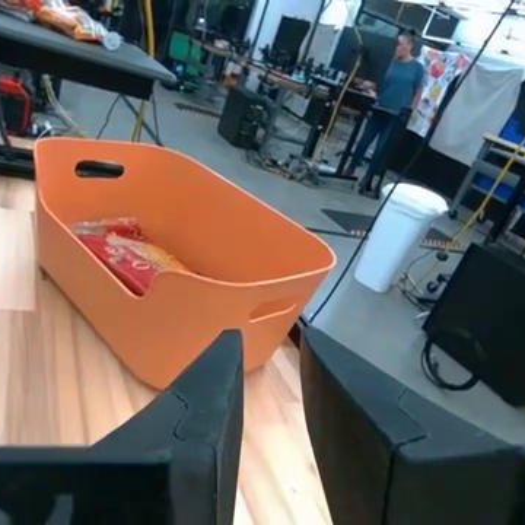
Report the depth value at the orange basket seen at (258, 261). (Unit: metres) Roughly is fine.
0.48
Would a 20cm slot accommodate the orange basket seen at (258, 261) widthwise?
no
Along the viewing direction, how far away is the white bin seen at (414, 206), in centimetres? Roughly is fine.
255
